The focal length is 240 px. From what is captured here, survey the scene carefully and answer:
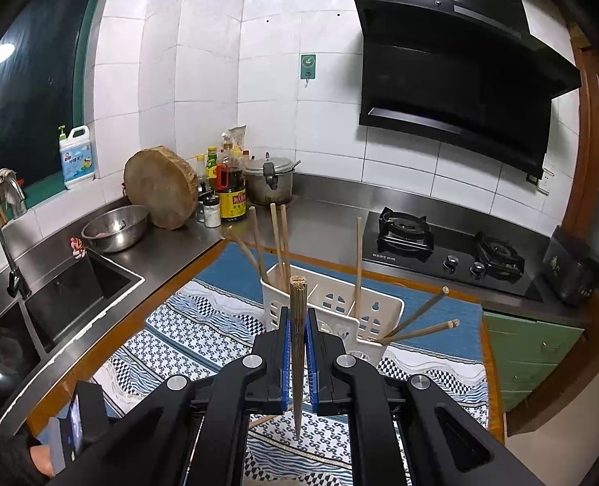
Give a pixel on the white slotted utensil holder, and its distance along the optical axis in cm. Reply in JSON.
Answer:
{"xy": [374, 313], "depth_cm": 32.8}

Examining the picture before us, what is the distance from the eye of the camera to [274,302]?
0.330 m

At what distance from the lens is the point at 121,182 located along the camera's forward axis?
820mm

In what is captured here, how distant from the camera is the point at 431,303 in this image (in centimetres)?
20.2

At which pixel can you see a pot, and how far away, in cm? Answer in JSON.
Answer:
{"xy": [270, 179], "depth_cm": 84.4}

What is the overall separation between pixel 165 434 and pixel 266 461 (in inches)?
11.44

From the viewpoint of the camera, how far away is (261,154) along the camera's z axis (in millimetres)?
1168

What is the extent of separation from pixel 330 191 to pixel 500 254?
0.804 m

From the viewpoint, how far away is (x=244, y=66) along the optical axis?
3.183 ft

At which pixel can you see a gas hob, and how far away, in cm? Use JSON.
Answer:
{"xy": [449, 246], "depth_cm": 81.3}

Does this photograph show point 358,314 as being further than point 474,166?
No

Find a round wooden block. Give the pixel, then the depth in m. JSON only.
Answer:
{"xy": [161, 187], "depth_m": 0.731}

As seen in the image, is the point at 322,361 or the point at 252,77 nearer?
the point at 322,361

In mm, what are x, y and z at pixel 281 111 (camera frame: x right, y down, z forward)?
(-80, -627, 1035)

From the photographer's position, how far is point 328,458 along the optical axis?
0.222 m

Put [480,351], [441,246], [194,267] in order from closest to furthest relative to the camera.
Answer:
[480,351] → [194,267] → [441,246]

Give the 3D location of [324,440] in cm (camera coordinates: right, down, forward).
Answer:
(3.7, 26.7, 24.6)

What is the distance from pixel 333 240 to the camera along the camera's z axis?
2.630 ft

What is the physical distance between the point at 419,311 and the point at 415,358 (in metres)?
0.219

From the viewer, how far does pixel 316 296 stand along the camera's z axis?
36.2 centimetres

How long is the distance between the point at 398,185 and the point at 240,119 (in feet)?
2.764

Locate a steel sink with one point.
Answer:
(59, 293)
